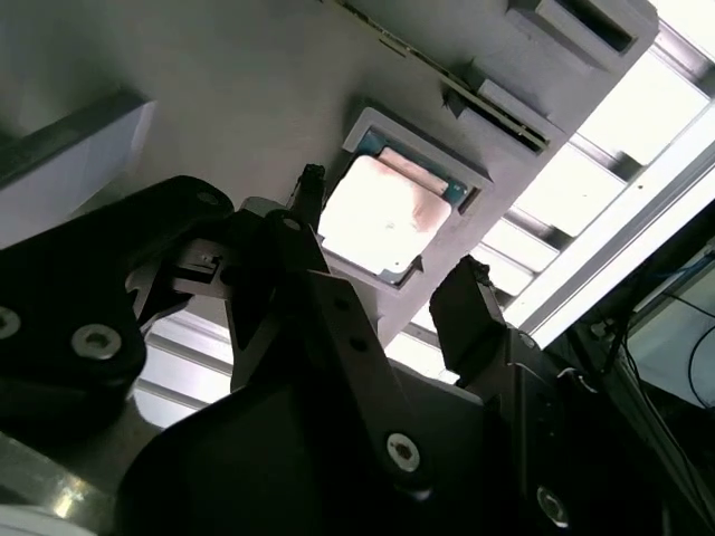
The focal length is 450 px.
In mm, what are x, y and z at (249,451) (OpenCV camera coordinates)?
(-15, 26, 61)

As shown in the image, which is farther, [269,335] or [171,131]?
[171,131]

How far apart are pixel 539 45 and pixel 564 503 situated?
14.2cm

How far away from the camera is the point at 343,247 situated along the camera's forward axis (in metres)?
0.182

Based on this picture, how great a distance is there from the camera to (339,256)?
185mm

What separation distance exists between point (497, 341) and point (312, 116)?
0.105 metres

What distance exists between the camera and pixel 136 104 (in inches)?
6.28

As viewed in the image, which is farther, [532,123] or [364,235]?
[364,235]

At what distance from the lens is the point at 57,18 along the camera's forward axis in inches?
5.89

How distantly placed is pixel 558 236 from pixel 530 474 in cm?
15.4

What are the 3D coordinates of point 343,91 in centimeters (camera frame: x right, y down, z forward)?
(-0.4, -6.3, 16.0)

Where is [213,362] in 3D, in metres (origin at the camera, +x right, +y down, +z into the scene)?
(-0.081, 0.055, 0.254)

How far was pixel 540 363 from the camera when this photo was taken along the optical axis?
0.110 meters

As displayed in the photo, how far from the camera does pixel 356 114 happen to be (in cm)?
16.3

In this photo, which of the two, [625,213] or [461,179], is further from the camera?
[625,213]

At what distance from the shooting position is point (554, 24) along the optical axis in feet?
0.413

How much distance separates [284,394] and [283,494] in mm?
17

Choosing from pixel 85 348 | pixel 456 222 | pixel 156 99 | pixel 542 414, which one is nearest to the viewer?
pixel 85 348

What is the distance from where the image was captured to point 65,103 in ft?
0.543

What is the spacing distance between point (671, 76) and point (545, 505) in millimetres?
169

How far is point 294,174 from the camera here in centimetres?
17.9

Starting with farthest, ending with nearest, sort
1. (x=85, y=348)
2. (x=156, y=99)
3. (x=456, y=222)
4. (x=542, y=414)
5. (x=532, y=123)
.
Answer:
1. (x=456, y=222)
2. (x=156, y=99)
3. (x=532, y=123)
4. (x=542, y=414)
5. (x=85, y=348)

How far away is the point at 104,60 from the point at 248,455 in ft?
0.516
